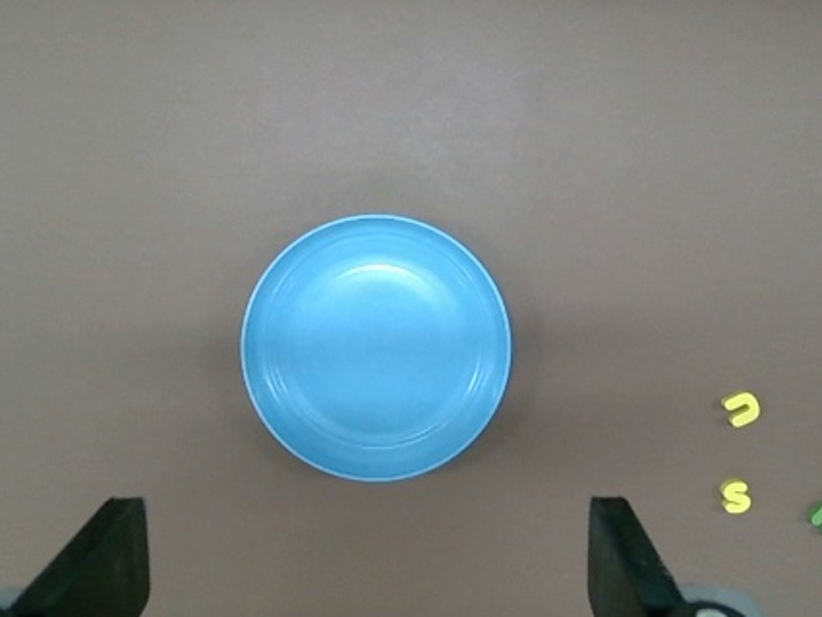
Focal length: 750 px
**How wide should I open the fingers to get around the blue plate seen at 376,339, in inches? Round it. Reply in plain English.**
In reality, the blue plate seen at 376,339 is 8 in wide.

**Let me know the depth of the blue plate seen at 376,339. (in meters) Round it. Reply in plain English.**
The z-distance from the camera to the blue plate seen at 376,339 is 0.57 m.

